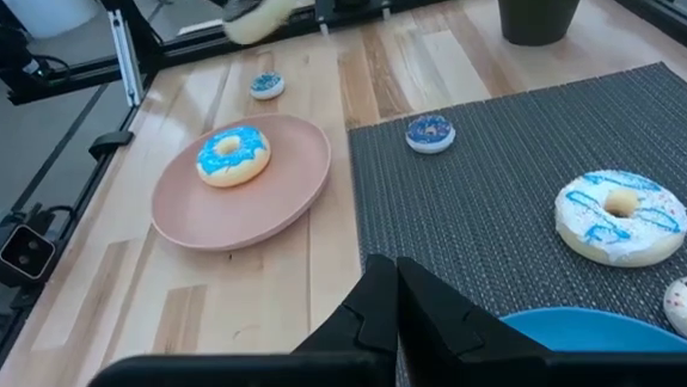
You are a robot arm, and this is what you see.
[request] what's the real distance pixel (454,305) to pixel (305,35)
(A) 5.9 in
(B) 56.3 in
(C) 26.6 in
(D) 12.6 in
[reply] C
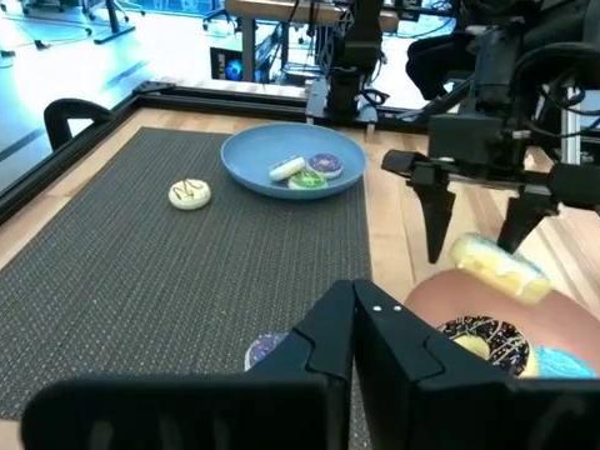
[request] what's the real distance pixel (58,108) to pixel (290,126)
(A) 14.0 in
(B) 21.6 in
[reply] A
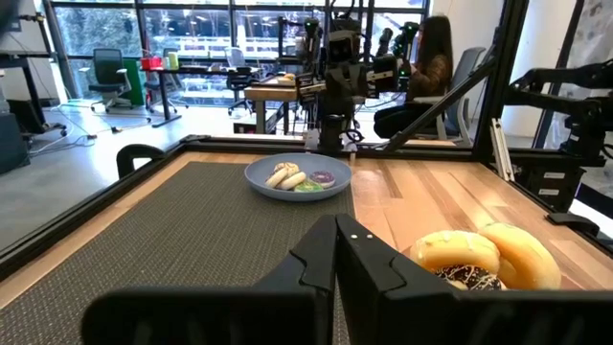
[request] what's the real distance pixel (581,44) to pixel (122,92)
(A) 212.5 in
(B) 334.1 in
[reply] A
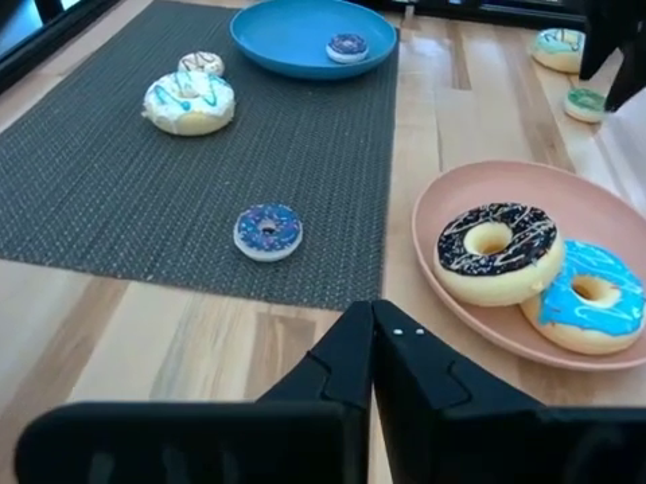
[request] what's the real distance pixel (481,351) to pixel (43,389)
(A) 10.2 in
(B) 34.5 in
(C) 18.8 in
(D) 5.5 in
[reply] A
